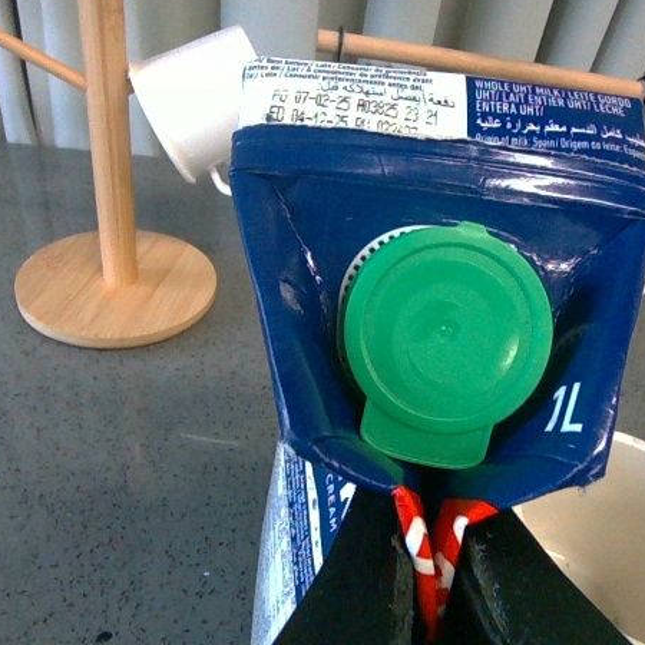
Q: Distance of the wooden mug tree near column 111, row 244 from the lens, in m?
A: 0.362 m
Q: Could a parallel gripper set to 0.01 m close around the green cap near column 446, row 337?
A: no
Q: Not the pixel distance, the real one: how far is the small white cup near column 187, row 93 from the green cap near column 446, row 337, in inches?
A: 10.7 in
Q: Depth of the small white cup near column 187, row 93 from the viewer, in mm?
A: 300 mm
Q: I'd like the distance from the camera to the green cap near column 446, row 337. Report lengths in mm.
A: 77 mm
